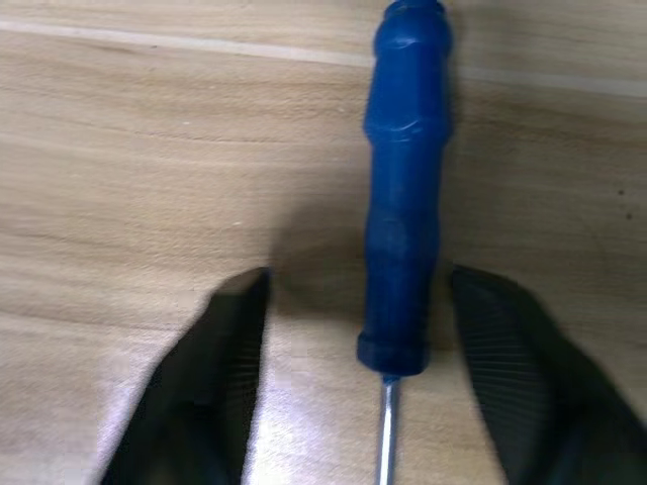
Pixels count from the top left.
Q: How far does the slim blue-handled screwdriver lie from the point of view of this shot? Use metres.
A: 0.091
Q: How far away from the viewer does pixel (256, 184) sit? Use metres.
A: 0.104
